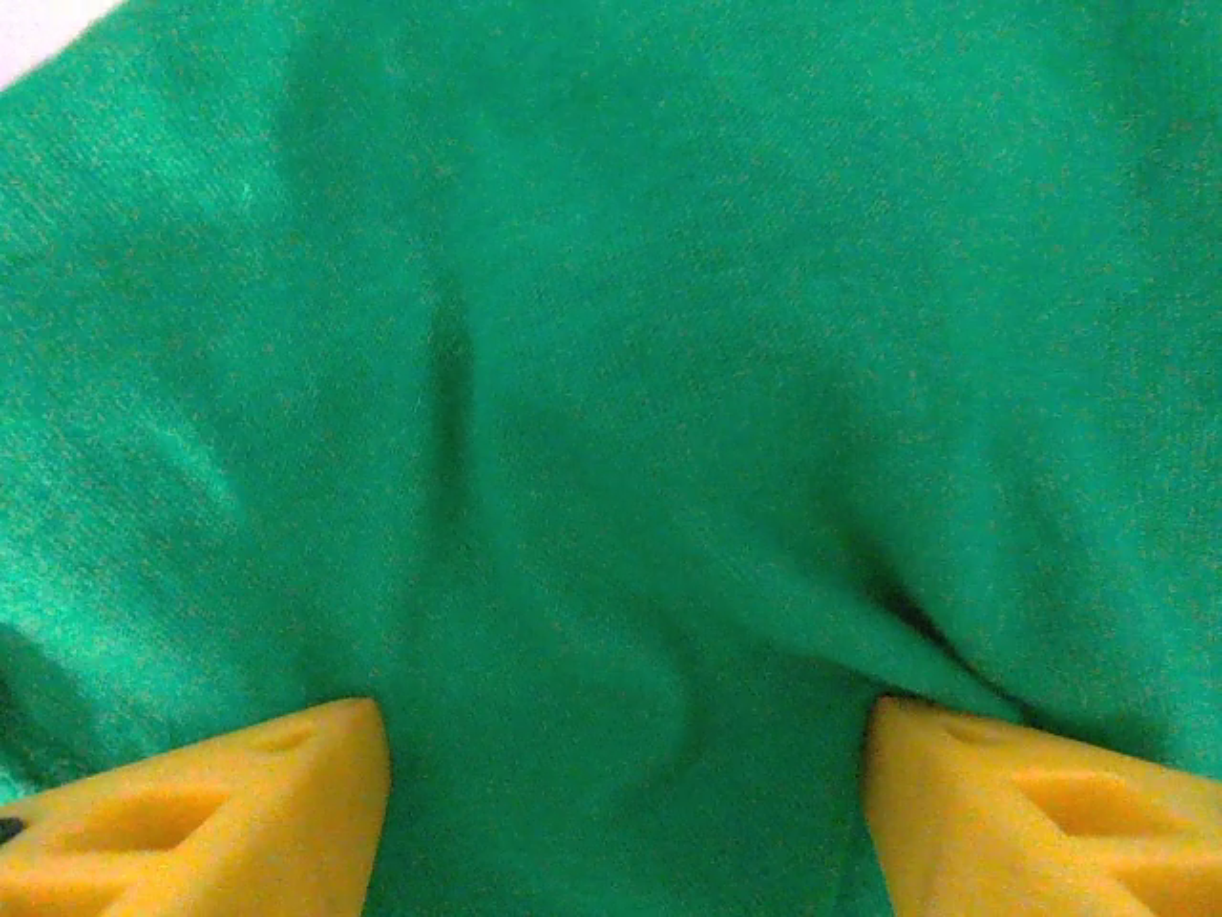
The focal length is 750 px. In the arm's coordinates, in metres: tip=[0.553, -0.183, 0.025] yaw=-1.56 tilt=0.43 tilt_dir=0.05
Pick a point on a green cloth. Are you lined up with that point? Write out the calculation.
Green cloth: pixel (621, 390)
Spot straight below the gripper: (624, 737)
Offset right in the image ~ 0.000 m
Offset up in the image ~ 0.042 m
Image right, in the arm's axes = (cos(yaw), sin(yaw)) = (cos(-1.56), sin(-1.56)) = (0.011, -1.000)
Image up, in the arm's axes = (-sin(yaw), cos(yaw)) = (1.000, 0.011)
Move = offset right * image right + offset up * image up = 0.000 * (0.011, -1.000) + 0.042 * (1.000, 0.011) = (0.042, 0.000) m
Goal = tip + move = (0.553, -0.183) + (0.042, 0.000) = (0.595, -0.183) m
Length of the move = sqrt(0.042**2 + 0.000**2) = 0.042 m
Lined up (within 0.02 m)? 0.042 >= 0.02, so no
